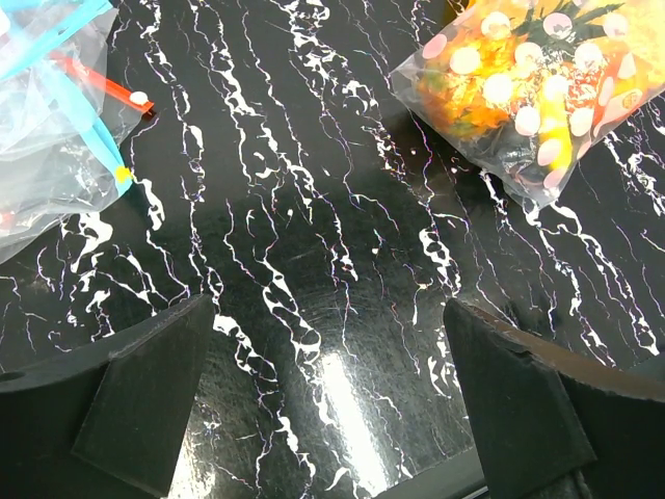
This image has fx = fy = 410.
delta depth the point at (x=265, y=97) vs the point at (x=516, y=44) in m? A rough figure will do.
0.07 m more distance.
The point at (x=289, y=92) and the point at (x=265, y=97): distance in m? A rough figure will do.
Approximately 0.03 m.
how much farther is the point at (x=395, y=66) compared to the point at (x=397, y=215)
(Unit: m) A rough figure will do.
My estimate is 0.06 m.
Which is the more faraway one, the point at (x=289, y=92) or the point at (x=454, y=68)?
The point at (x=289, y=92) lies farther out.
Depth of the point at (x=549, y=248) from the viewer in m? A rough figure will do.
The depth is 0.44 m.
